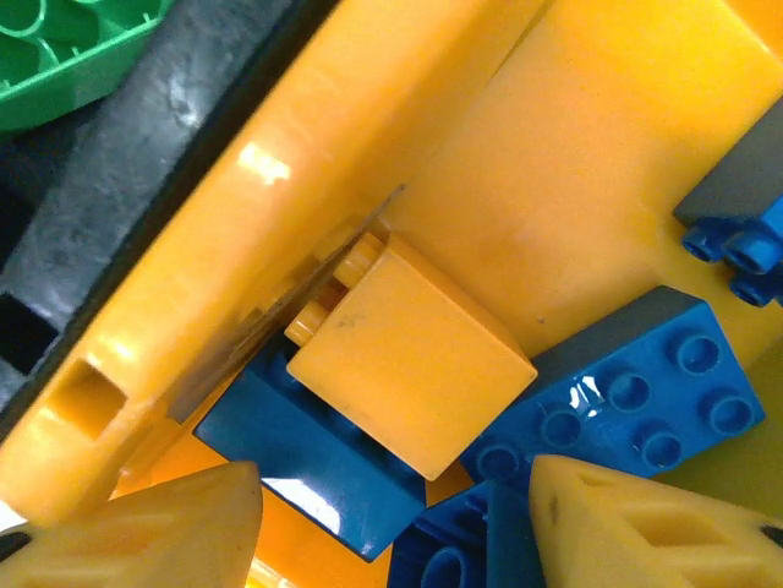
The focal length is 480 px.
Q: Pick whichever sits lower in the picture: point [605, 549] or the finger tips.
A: point [605, 549]
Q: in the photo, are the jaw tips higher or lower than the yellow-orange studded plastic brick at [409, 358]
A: lower
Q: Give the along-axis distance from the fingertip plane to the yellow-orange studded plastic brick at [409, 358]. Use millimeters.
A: 9
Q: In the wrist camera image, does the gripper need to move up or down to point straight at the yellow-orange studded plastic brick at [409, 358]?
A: up
